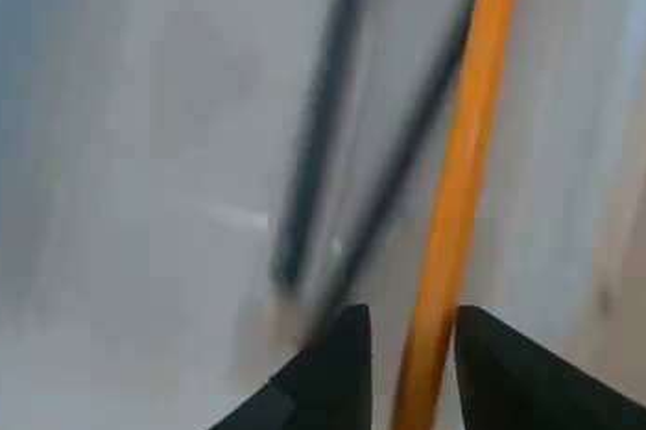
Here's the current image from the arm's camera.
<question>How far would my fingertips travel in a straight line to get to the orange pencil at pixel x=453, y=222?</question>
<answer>The fingertips are 0.022 m from the orange pencil at pixel x=453, y=222.</answer>
